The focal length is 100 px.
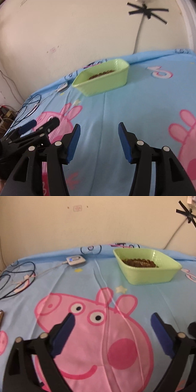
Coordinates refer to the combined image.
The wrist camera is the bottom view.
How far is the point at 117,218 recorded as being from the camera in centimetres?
30.8

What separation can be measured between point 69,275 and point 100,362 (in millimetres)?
245

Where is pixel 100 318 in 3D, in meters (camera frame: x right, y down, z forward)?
(0.003, 0.042, 0.175)

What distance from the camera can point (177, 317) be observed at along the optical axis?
149 mm

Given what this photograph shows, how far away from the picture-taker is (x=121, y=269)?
0.888 feet

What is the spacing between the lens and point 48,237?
0.362 meters

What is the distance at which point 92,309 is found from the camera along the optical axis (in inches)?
7.48

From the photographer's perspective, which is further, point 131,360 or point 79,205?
point 79,205

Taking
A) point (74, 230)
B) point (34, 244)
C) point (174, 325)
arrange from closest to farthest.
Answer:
point (174, 325)
point (74, 230)
point (34, 244)

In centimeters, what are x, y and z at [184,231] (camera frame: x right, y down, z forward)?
(39.2, -29.5, 28.0)

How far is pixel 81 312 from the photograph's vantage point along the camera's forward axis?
188 mm

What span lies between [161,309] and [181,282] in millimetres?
151

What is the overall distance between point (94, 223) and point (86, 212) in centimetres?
5.7

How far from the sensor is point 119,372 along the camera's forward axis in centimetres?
10.3

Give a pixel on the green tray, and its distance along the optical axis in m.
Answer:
(152, 275), 0.208 m

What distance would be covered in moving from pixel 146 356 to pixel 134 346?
0.025 m

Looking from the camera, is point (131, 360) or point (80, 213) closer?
point (131, 360)

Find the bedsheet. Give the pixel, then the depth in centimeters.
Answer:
(169,299), 18.9 centimeters

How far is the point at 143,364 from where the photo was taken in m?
0.105
